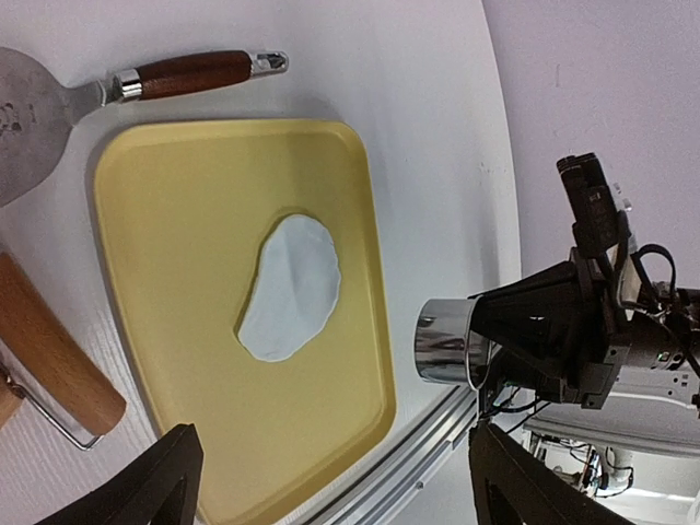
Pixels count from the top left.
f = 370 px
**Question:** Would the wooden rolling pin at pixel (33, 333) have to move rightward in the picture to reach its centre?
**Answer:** Yes.

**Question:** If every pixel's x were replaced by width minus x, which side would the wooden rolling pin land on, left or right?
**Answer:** Right.

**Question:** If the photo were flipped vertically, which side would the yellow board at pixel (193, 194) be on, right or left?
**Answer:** Left.

